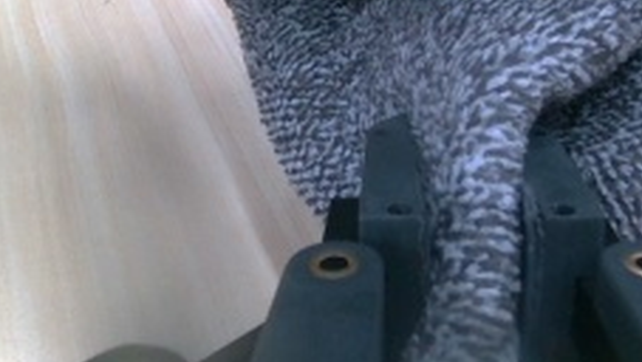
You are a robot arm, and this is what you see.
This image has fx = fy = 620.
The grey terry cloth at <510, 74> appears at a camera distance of 8.0 cm.
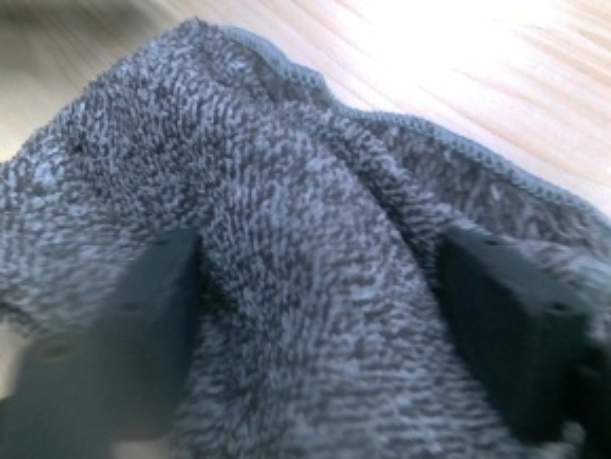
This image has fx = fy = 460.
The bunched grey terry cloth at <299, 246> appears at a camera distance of 8.6 cm.
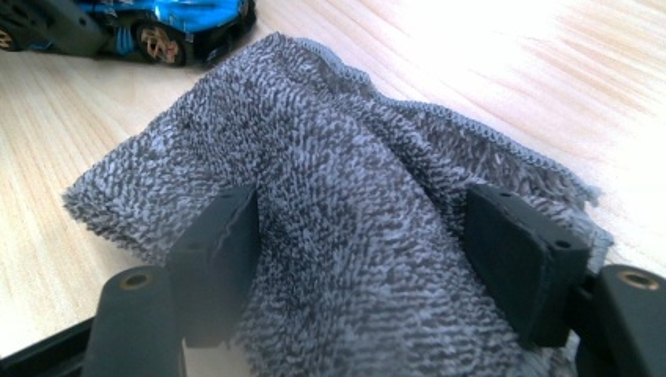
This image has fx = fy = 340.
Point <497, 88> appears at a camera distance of 15.3 cm.
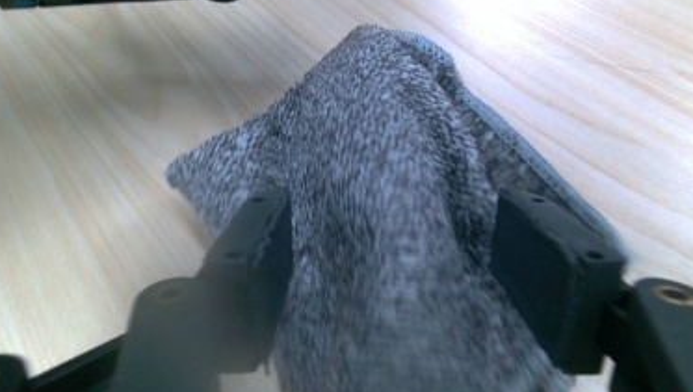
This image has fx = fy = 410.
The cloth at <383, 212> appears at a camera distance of 10.6 cm.
